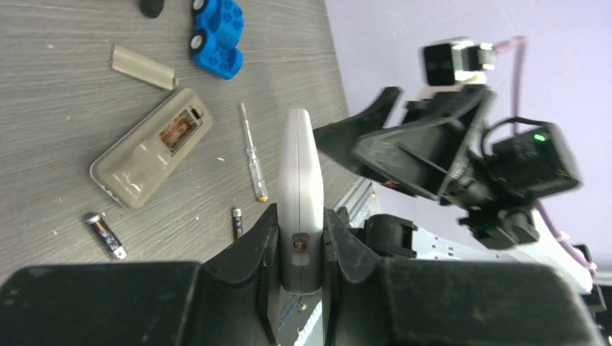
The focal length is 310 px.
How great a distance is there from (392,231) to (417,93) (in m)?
0.34

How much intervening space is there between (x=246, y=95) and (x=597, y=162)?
67.9 centimetres

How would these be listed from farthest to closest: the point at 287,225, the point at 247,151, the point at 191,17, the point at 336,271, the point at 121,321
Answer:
the point at 247,151 > the point at 191,17 > the point at 287,225 > the point at 336,271 > the point at 121,321

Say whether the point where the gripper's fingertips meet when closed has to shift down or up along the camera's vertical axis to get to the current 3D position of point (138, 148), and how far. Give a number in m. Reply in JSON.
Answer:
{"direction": "up", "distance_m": 0.040}

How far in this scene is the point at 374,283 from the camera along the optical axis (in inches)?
1.44

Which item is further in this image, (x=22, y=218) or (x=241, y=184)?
(x=241, y=184)

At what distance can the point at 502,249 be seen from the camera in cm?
35.1

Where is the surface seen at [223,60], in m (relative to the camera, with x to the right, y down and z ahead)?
(-0.096, -0.132, 0.360)

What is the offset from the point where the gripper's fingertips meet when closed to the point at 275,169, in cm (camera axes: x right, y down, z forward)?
(-4.3, -2.5, 31.4)

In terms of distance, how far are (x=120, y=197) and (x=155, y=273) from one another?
0.25 metres

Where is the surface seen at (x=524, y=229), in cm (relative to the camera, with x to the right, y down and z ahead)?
(23.6, 6.0, 33.4)

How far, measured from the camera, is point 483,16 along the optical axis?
588mm

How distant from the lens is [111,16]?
0.27 meters

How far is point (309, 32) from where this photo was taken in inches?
23.74

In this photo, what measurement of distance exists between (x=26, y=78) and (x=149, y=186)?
0.11m

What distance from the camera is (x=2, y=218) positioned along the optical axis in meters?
0.20

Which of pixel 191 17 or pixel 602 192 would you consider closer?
pixel 191 17

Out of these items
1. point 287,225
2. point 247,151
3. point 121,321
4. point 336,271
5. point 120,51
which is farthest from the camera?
point 247,151

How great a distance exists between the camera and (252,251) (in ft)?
0.28

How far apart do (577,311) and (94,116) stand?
0.989 ft

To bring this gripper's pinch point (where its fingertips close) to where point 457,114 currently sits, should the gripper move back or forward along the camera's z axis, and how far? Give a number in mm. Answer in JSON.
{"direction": "forward", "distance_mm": 88}

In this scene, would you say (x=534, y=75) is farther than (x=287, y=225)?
Yes

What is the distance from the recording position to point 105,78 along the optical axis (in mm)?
261

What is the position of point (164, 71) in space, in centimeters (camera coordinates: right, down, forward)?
(-13.8, -10.0, 30.1)

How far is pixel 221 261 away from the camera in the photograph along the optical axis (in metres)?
0.08

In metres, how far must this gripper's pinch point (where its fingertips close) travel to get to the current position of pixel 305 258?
0.04

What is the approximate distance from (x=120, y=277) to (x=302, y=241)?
8.1 cm
